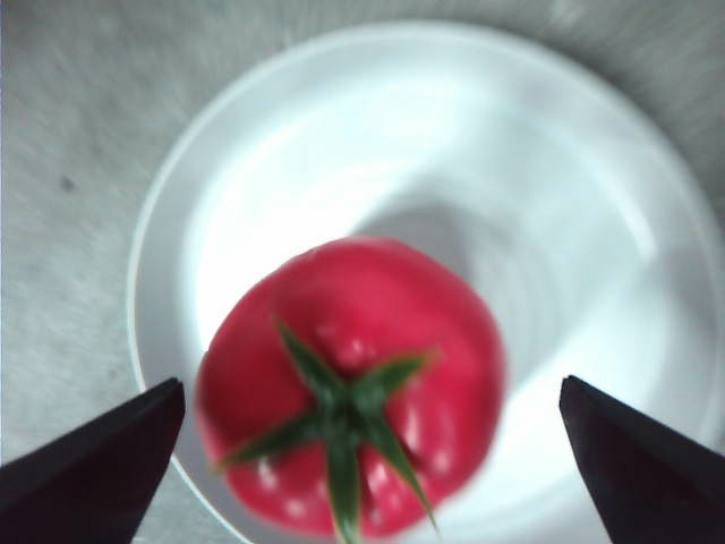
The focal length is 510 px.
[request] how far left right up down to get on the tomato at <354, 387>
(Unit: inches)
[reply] 0.2 left / 0.3 up
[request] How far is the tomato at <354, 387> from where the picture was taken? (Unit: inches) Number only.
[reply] 4.4
